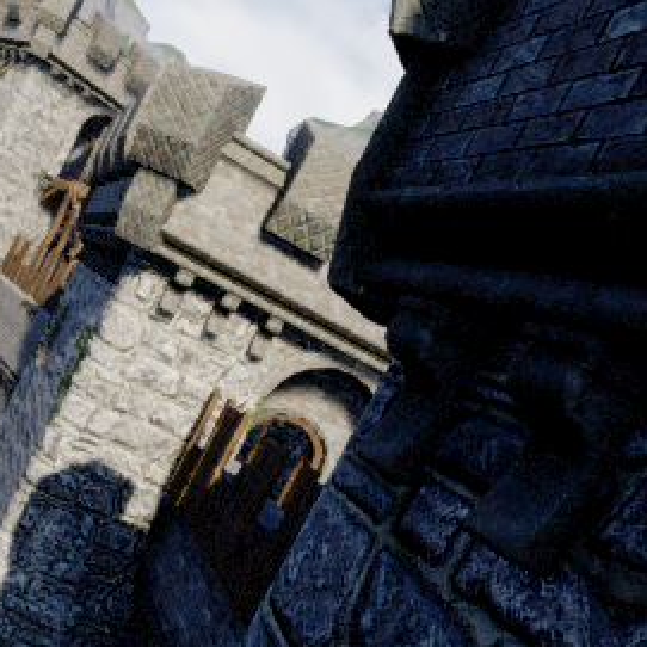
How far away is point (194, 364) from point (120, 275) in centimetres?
223

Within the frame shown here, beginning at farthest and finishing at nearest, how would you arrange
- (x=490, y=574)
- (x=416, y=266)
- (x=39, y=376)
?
(x=39, y=376)
(x=416, y=266)
(x=490, y=574)

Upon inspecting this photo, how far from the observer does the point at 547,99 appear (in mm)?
3535

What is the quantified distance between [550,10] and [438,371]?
174cm

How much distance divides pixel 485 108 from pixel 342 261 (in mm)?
1110

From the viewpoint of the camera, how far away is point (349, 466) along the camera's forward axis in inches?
173

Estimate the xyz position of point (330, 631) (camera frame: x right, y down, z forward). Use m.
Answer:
(0.02, 1.55, 3.79)

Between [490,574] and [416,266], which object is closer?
[490,574]

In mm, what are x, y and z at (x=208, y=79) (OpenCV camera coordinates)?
(-2045, -4121, 13223)

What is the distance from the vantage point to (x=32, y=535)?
13705 millimetres

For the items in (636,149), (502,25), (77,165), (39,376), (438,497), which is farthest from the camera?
(77,165)

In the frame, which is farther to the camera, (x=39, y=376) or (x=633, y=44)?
(x=39, y=376)

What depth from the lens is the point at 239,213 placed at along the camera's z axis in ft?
46.2

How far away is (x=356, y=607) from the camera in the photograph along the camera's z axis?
3.72 meters

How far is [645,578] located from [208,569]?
400 inches

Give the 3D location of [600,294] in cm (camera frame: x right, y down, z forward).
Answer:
(90, -8, 279)

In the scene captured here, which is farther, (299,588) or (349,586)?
(299,588)

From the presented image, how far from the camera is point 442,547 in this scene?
11.3 ft

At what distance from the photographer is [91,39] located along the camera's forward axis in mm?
36161

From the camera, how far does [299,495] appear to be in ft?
32.7

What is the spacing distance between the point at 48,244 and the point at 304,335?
24400 mm

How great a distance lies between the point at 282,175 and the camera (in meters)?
14.3

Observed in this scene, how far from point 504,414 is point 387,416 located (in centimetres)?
68
